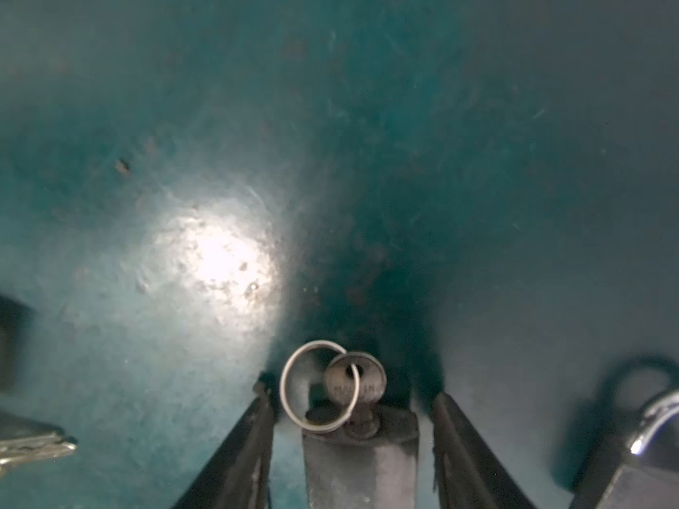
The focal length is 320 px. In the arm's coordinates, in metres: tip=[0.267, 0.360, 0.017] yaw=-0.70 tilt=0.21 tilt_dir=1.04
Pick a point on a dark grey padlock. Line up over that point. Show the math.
Dark grey padlock: at (361, 466)
Where the gripper would land: (349, 415)
Error right in the image ~ 0.003 m
Error up in the image ~ -0.004 m
Image right, in the arm's axes = (cos(yaw), sin(yaw)) = (cos(-0.70), sin(-0.70)) = (0.765, -0.644)
Image up, in the arm's axes = (-sin(yaw), cos(yaw)) = (0.644, 0.765)
Move = error right * image right + error up * image up = 0.003 * (0.765, -0.644) + (-0.004) * (0.644, 0.765) = (0.000, -0.005) m
New position = tip + move = (0.267, 0.360) + (0.000, -0.005) = (0.267, 0.355) m
Distance to move = sqrt(0.000**2 + (-0.005)**2) = 0.005 m
Lined up before the move (within 0.02 m)? 0.005 < 0.02, so yes
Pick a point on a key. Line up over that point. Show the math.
Key: at (356, 385)
Where the gripper would land: (349, 415)
Error right in the image ~ 0.002 m
Error up in the image ~ 0.013 m
Image right, in the arm's axes = (cos(yaw), sin(yaw)) = (cos(-0.70), sin(-0.70)) = (0.765, -0.644)
Image up, in the arm's axes = (-sin(yaw), cos(yaw)) = (0.644, 0.765)
Move = error right * image right + error up * image up = 0.002 * (0.765, -0.644) + 0.013 * (0.644, 0.765) = (0.010, 0.009) m
New position = tip + move = (0.267, 0.360) + (0.010, 0.009) = (0.277, 0.369) m
Distance to move = sqrt(0.010**2 + 0.009**2) = 0.013 m
Lined up before the move (within 0.02 m)? 0.013 < 0.02, so yes
